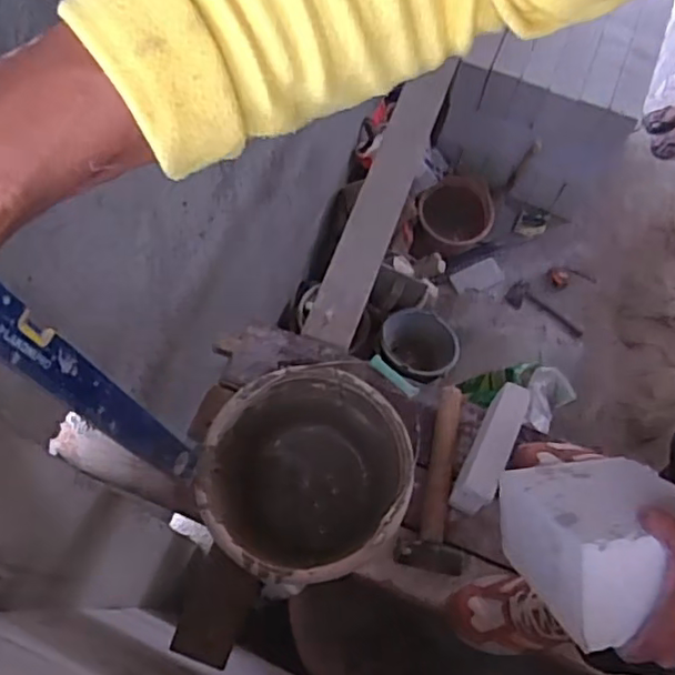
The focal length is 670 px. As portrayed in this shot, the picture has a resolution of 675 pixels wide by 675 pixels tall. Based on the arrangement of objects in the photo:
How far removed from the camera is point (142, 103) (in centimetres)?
22.7

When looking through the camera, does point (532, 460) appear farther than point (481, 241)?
No

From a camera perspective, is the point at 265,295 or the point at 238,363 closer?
the point at 238,363

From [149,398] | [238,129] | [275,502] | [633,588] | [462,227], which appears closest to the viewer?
[238,129]

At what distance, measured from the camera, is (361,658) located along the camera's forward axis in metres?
2.020

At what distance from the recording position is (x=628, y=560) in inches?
22.38

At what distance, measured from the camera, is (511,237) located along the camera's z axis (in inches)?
104.80

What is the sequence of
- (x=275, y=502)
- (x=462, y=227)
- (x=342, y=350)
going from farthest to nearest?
(x=462, y=227)
(x=342, y=350)
(x=275, y=502)

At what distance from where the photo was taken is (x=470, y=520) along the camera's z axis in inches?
41.27

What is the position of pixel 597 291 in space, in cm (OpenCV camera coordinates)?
(102.0, -18.1, 261.8)

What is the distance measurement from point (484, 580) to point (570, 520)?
1.535ft

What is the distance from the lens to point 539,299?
102.02 inches

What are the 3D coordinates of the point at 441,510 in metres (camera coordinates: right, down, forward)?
(0.163, 0.271, 1.050)

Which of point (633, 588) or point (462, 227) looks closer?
point (633, 588)

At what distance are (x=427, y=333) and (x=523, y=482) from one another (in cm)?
157.1

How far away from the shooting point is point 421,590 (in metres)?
1.027

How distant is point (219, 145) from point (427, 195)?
7.098 feet

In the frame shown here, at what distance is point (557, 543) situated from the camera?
60.9 centimetres

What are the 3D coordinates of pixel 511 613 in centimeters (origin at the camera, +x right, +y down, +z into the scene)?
(24.6, 39.1, 94.7)

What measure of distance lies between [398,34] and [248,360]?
2.952 feet

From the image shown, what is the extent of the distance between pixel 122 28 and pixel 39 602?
1015mm

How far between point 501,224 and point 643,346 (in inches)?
27.92

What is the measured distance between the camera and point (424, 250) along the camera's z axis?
2.419 m
